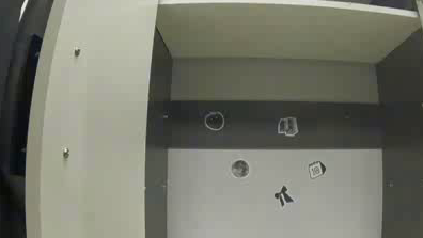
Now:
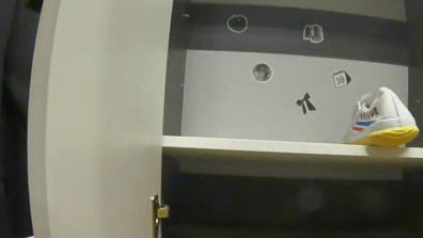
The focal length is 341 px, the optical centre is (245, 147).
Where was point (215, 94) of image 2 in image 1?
[197, 192]
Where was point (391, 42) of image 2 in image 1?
[364, 126]
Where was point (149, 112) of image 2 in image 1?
[130, 231]
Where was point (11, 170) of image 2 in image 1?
out of view
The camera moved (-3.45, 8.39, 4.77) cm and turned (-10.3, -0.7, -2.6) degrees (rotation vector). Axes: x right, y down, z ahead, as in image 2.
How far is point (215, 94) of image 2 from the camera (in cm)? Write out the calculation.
In image 1: (197, 192)
Lens distortion: too large to triangulate
Depth by eye ≈ 66.4 cm
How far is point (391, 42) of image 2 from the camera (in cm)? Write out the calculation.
In image 1: (364, 126)
Lens distortion: too large to triangulate
Depth by eye ≈ 65.1 cm
